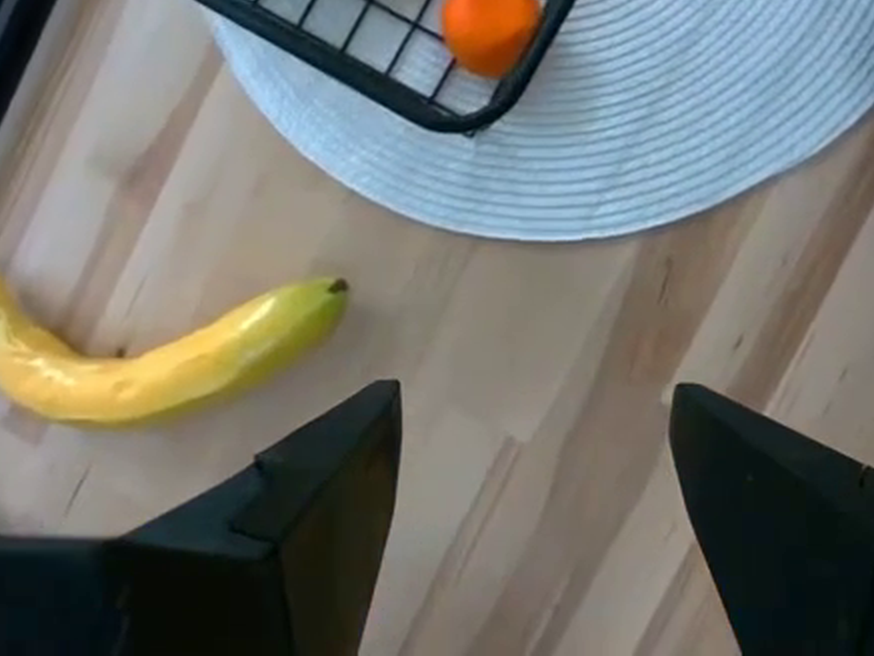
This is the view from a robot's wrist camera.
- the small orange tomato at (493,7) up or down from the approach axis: up
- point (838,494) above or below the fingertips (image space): below
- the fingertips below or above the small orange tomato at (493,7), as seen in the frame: below
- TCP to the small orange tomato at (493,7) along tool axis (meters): 0.205
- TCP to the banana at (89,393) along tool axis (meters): 0.166
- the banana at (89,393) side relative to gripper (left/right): left
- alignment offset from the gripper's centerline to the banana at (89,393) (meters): 0.195 left; 0.085 down
